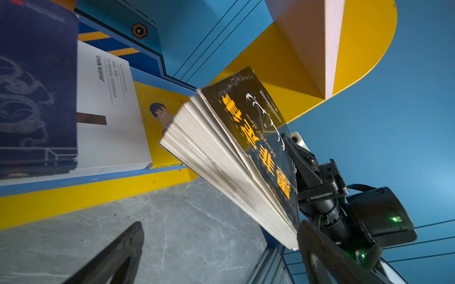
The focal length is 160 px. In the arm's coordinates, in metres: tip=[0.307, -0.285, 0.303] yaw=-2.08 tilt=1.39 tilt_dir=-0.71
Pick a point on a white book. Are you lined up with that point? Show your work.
White book: pixel (108, 110)
Where the gripper would land if it went straight down: below the image
Error right in the image ≈ -0.086 m
Error up in the image ≈ 0.141 m
Image right, in the arm's axes = (cos(yaw), sin(yaw)) = (cos(-2.08), sin(-2.08)) = (-0.487, -0.873)
Image up, in the arm's axes = (-sin(yaw), cos(yaw)) = (0.873, -0.487)
Move = error right × image right + error up × image up = -0.086 × (-0.487, -0.873) + 0.141 × (0.873, -0.487) = (0.165, 0.006) m
Goal = tip + move = (0.307, -0.285) + (0.165, 0.006) = (0.472, -0.279) m
Distance to move = √(0.165² + 0.006²) = 0.165 m
Lined up (within 0.02 m)? 0.165 ≥ 0.02, so no
